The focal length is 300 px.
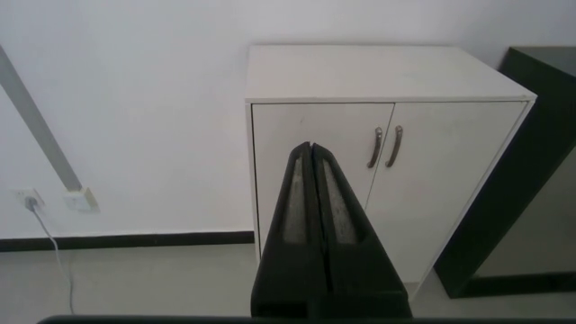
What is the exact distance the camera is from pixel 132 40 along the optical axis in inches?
27.38

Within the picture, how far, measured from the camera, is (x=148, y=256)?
1141 mm

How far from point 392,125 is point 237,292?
827mm

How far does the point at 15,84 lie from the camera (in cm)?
73.4

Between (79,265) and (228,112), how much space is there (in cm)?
85.7

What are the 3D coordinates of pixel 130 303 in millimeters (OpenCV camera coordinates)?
(-546, 479, 1028)

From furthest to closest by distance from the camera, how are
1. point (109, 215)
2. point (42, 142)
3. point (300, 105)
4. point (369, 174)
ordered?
1. point (109, 215)
2. point (42, 142)
3. point (369, 174)
4. point (300, 105)

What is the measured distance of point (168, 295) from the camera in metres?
1.047

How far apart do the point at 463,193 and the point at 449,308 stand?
2.014 ft

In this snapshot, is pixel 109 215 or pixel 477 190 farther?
pixel 109 215

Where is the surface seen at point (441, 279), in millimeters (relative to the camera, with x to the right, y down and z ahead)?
(581, 422, 1099)

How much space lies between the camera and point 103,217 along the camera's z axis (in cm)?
105.8

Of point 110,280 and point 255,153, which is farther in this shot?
point 110,280

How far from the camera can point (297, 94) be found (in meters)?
0.498

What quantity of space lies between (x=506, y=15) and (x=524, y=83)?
0.567 ft

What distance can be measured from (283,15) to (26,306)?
1262mm

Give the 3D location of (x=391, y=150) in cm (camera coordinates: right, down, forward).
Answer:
(21.2, -3.2, 59.1)

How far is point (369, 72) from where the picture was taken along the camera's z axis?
0.591m

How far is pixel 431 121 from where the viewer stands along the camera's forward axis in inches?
21.78

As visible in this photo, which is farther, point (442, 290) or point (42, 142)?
point (442, 290)

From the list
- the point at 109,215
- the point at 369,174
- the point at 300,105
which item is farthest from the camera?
the point at 109,215

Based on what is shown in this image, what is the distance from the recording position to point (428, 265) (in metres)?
0.890

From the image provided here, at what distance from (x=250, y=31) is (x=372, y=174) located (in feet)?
1.439
